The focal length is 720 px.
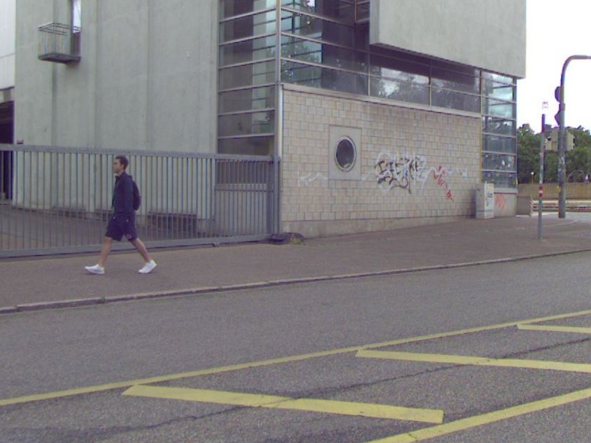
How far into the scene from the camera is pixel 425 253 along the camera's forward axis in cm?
1403

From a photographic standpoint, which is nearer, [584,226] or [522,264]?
[522,264]

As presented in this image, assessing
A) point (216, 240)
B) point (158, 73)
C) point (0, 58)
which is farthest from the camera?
point (0, 58)

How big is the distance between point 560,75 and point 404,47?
30.6 feet

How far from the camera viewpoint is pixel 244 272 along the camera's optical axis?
36.9 feet

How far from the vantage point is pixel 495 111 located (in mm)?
25148

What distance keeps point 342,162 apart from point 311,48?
330 cm

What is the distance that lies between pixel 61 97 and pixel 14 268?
1499 cm

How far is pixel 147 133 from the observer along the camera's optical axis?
830 inches

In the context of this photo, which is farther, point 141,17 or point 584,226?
point 141,17

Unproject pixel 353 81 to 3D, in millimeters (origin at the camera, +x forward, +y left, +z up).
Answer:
(19761, -1629, 3747)

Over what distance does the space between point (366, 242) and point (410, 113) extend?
23.1 ft

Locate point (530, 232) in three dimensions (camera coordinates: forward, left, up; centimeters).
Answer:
(1772, -575, -25)

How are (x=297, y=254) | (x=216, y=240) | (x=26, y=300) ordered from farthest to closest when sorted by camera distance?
(x=216, y=240) → (x=297, y=254) → (x=26, y=300)

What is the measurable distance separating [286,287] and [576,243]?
8513mm

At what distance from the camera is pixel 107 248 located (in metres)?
11.5

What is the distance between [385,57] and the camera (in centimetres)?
2053

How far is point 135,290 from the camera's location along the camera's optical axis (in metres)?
9.81

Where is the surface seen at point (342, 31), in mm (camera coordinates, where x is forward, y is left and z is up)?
(20072, -1335, 5174)

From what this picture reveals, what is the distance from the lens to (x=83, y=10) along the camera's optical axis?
2350 cm

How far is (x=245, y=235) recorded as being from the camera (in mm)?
17291

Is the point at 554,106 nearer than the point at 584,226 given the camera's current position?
No

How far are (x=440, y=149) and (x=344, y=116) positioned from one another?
4.70 meters
